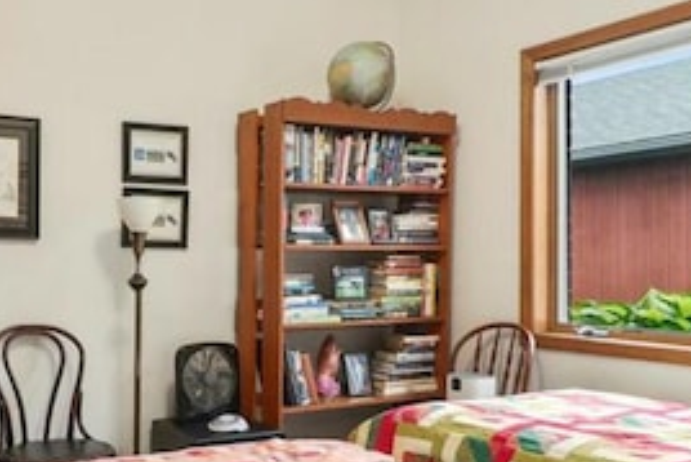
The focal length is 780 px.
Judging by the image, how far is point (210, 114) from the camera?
364 centimetres

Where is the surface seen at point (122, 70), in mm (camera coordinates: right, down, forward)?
(-990, -707, 3391)

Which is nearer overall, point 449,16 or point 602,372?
point 602,372

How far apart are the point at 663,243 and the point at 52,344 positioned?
2.53m

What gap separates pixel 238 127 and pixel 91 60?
75 centimetres

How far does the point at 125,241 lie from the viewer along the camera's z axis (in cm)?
333

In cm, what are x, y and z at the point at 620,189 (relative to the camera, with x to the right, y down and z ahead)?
(112, -16, 362)

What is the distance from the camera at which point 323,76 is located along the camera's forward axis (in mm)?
4057

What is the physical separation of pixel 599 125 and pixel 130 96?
2.04 metres

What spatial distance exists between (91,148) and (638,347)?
2.35 meters

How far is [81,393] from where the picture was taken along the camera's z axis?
3.15 metres

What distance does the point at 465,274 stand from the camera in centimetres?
398

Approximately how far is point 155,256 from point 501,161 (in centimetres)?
165

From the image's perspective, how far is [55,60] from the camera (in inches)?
126

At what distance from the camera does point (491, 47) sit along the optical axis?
392 cm

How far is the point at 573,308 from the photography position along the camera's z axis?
3726 millimetres

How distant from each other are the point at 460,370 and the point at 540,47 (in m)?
1.51

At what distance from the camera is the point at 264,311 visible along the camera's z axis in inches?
137

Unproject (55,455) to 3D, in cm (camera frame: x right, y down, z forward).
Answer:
(-107, 83, 272)

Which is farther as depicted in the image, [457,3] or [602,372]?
[457,3]
